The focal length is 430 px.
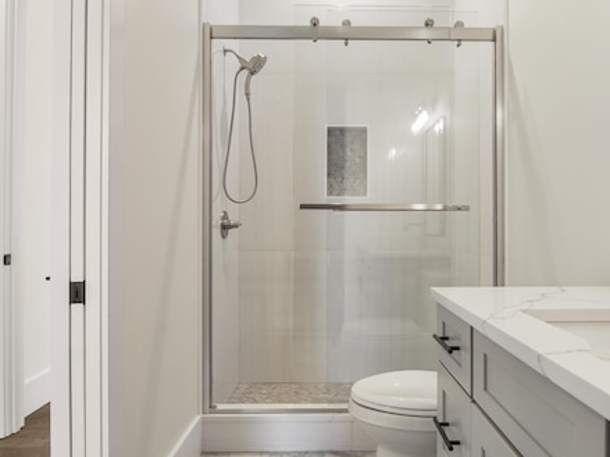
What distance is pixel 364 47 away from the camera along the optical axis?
88.8 inches

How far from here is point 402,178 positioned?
2251 millimetres

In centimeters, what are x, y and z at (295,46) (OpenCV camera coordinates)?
(-5, -97, 228)

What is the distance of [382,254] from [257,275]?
0.71 meters

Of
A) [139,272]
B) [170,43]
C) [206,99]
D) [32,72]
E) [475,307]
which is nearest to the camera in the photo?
[475,307]

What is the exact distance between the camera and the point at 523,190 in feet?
6.35

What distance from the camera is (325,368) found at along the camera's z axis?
2.31 meters

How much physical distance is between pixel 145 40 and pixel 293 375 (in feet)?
5.64

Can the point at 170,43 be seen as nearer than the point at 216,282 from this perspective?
Yes

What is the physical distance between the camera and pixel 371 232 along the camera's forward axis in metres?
2.30

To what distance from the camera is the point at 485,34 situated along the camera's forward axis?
2108 mm

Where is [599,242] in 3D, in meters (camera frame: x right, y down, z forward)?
(1.01, 0.05, 1.37)

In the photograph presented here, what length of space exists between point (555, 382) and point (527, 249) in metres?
1.48

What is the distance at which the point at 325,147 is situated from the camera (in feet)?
7.69

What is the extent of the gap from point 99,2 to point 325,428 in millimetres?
1909

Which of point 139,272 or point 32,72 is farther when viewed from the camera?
point 32,72

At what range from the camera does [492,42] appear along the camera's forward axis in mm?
2113

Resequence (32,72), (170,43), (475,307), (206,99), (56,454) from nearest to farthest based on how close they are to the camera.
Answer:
1. (475,307)
2. (56,454)
3. (170,43)
4. (206,99)
5. (32,72)

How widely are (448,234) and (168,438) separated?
159 centimetres

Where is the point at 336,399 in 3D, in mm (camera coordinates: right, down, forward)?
(168, 866, 2171)

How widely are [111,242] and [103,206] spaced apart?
99mm

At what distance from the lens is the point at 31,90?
8.78ft

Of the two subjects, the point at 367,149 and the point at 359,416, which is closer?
the point at 359,416
